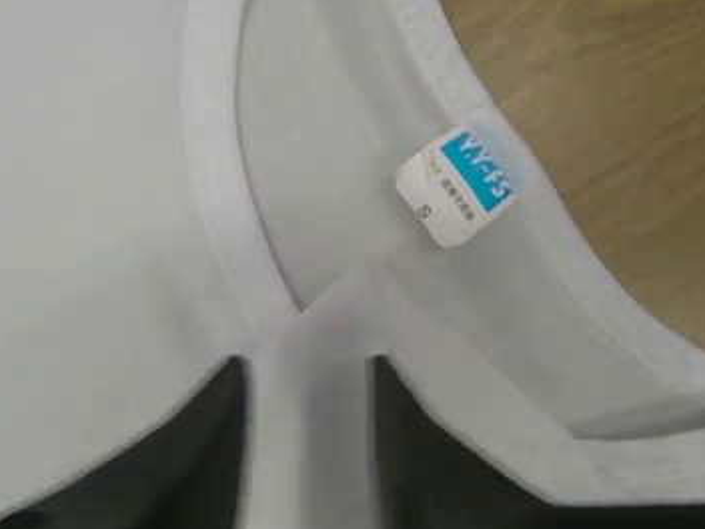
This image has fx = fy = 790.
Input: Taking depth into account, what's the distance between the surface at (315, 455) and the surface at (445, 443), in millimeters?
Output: 116 mm.
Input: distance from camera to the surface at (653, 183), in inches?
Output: 8.3 in.
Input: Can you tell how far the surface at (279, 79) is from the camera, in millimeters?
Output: 207 mm.
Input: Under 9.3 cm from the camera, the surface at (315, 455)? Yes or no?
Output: No.
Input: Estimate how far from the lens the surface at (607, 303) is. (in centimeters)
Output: 21.2 cm.
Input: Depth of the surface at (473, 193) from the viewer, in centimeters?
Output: 20.2 cm.
